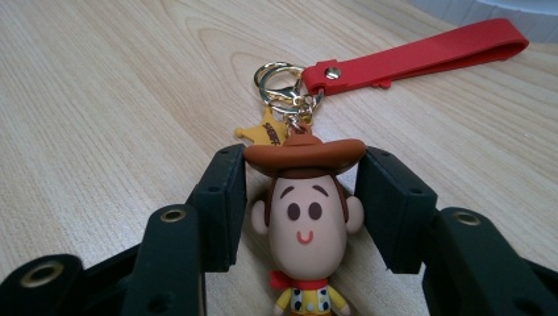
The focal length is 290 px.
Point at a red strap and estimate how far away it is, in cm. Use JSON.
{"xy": [484, 42], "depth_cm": 13.4}
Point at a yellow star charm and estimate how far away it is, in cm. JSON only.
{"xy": [266, 134], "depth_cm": 12.5}
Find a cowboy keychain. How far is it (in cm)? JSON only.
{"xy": [307, 216], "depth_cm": 7.5}
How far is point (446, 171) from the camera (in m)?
0.115
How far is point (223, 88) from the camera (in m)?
0.141
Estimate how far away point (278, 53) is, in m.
0.152
